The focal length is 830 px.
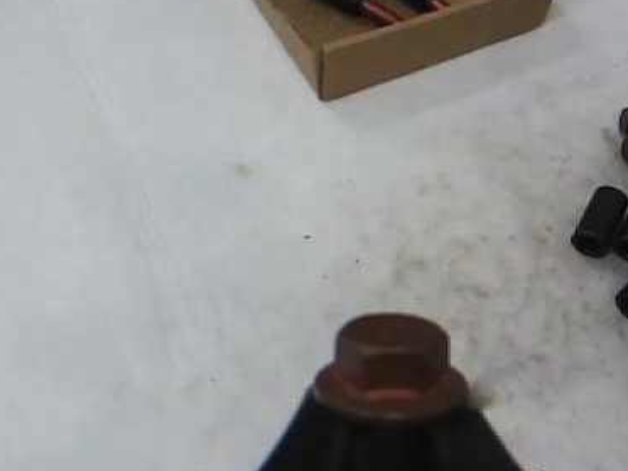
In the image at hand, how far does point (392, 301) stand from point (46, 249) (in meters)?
0.165

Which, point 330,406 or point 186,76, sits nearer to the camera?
point 330,406

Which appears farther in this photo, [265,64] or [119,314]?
[265,64]

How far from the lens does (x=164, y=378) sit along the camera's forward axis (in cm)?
36.8

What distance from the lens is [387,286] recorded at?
0.394 metres

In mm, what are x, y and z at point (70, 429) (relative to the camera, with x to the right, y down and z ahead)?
(-100, 80, 356)

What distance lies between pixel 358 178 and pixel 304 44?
0.252ft

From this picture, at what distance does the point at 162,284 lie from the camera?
1.295 feet

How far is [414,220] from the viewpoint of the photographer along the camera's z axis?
41.5 centimetres

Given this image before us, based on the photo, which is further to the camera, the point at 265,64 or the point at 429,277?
the point at 265,64

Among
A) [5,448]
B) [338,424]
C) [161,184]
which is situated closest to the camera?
[338,424]

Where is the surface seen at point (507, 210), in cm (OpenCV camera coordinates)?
(9.9, -1.3, 41.9)

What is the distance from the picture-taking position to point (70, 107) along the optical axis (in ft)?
1.499

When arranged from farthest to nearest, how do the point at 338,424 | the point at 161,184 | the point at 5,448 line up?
1. the point at 161,184
2. the point at 5,448
3. the point at 338,424

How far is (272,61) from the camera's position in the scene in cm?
47.8

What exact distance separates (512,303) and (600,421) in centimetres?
6.5

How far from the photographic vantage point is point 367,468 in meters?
0.103

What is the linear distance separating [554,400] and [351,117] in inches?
7.32

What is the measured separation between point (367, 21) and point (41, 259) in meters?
0.230

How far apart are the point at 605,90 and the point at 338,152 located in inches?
6.34

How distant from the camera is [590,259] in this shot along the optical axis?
0.403 meters

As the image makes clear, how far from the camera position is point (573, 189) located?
0.426 meters

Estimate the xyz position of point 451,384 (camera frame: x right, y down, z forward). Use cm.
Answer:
(1.9, 2.0, 11.2)
